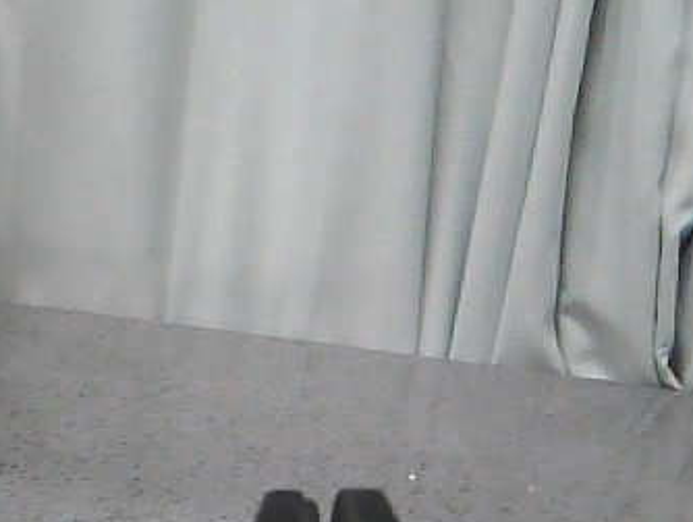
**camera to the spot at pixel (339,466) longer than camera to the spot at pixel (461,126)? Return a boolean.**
False

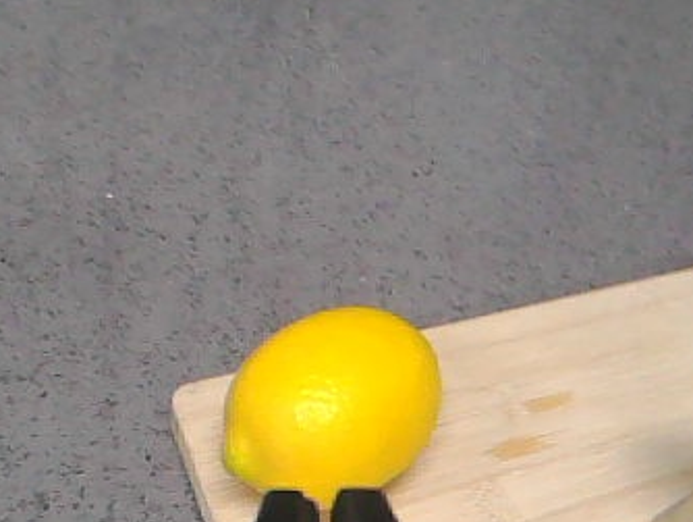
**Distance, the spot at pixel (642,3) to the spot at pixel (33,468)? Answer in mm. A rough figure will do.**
About 541 millimeters

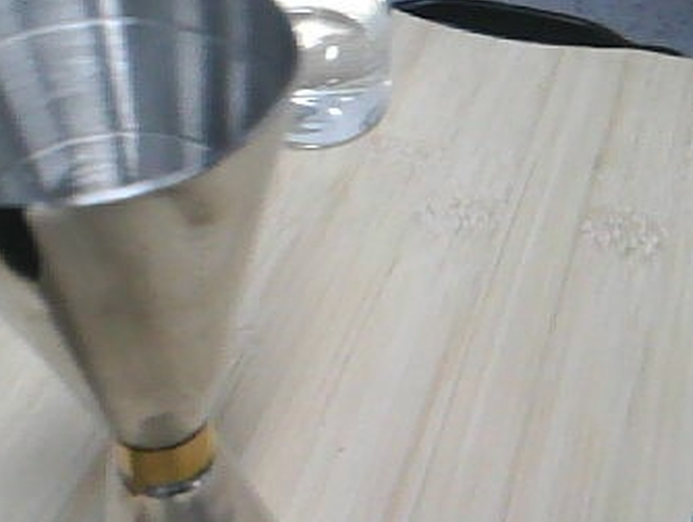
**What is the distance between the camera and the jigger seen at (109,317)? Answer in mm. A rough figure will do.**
About 106 millimeters

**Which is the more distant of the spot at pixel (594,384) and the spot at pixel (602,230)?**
The spot at pixel (602,230)

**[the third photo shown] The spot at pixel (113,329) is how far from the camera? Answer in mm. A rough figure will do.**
About 109 millimeters

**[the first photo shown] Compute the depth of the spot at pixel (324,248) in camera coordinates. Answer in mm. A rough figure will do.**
About 767 millimeters

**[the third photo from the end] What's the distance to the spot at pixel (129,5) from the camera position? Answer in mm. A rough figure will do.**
About 712 millimeters

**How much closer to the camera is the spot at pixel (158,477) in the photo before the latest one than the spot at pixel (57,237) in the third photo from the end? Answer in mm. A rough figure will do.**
364 millimeters

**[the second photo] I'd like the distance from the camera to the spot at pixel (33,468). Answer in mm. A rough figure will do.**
About 392 millimeters

